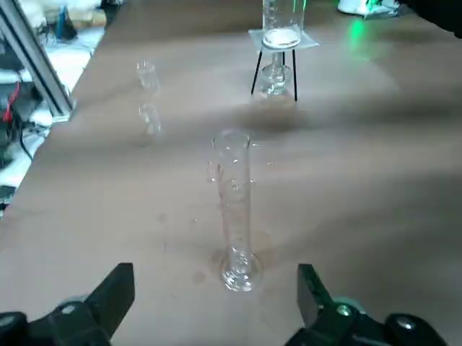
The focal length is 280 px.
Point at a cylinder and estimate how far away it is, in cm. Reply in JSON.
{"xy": [283, 14], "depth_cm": 57.2}
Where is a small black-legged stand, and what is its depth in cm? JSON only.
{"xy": [294, 61], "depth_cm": 63.0}
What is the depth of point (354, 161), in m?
0.532
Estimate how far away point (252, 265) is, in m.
0.400
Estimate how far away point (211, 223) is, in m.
0.454
